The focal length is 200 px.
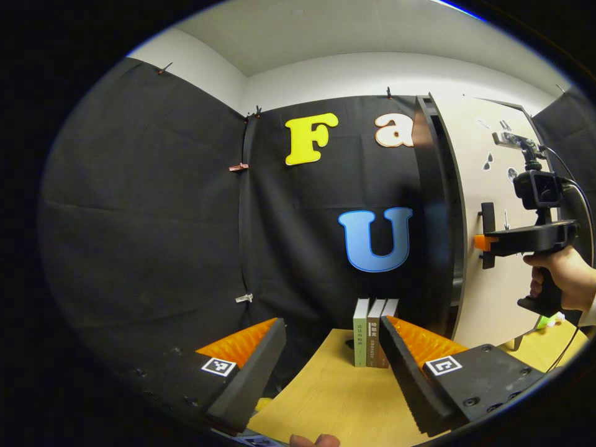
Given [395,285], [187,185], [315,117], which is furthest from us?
[315,117]

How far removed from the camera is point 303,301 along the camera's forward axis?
3.040 ft

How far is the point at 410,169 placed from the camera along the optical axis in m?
0.778

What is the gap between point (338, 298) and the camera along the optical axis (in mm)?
879

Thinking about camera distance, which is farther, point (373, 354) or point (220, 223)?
point (220, 223)

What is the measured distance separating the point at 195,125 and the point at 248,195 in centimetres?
47.4

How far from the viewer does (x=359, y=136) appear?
0.857 m

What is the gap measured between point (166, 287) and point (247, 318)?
0.468 metres

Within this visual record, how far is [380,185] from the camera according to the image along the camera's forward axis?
83.1 cm

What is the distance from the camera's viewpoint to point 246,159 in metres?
0.991

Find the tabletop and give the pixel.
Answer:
(338, 397)

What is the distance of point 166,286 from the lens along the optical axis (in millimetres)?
537

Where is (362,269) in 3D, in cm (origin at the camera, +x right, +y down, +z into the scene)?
(29.1, 24.2, 84.8)

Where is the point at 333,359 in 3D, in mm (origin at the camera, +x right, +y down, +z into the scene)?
(110, 595, 586)

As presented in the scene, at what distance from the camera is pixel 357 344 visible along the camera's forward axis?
511mm

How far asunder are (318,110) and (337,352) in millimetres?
1339

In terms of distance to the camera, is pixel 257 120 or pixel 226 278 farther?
pixel 257 120

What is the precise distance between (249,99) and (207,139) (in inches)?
27.89
